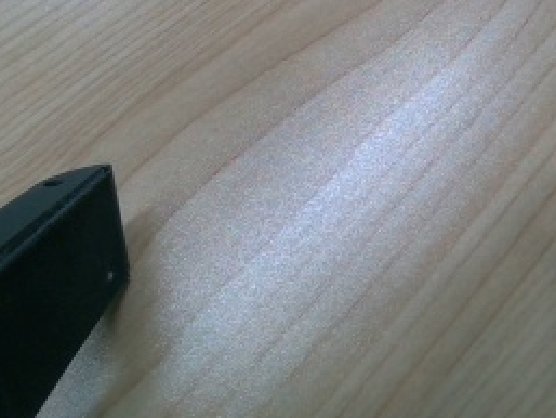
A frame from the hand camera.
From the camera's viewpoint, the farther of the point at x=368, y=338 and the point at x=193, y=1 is the point at x=193, y=1.
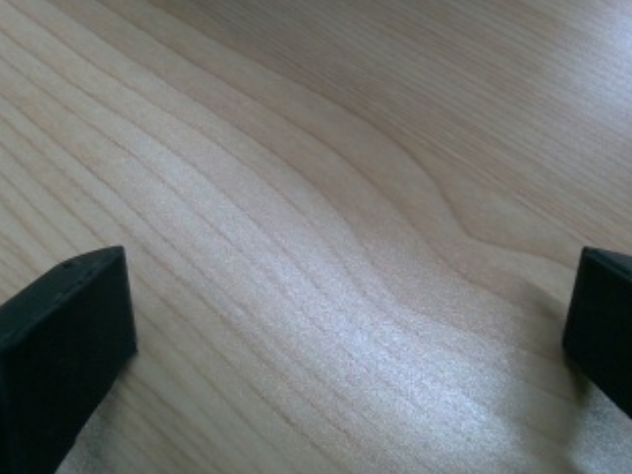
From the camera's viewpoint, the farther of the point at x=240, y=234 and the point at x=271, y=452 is the point at x=240, y=234.
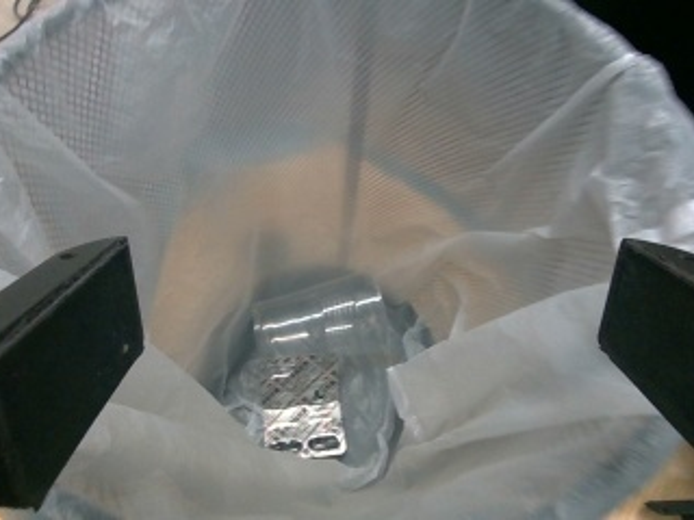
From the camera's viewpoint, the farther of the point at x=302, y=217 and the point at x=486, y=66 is the point at x=302, y=217.
